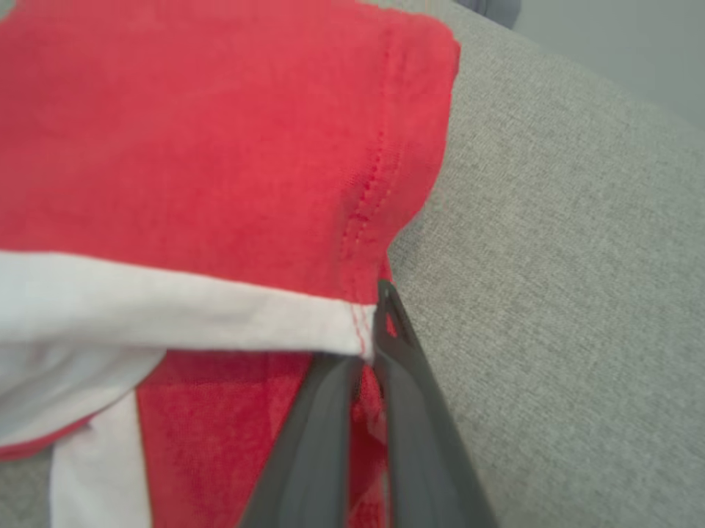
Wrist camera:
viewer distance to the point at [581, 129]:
0.168 meters.
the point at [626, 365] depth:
0.118 meters.
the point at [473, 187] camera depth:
0.142 meters.
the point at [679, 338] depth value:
0.124 meters.
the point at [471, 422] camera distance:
0.106 meters.
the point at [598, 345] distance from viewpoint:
0.119 meters.
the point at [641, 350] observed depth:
0.120 meters.
